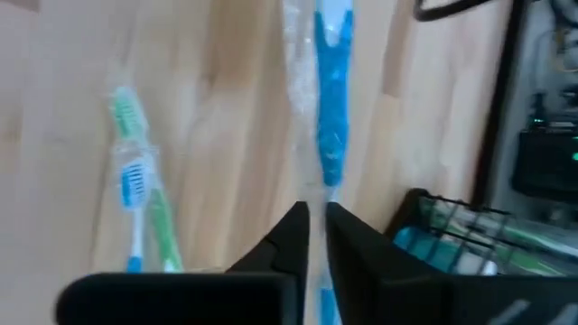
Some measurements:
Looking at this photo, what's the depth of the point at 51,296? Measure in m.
~0.174 meters.

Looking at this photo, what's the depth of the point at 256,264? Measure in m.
~0.062 meters.

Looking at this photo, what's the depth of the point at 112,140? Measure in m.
~0.181 meters.

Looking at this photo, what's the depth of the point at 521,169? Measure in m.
~2.426 meters.

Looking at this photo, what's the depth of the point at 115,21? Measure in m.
~0.174 meters.

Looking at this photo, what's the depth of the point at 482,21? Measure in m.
~0.381 meters.

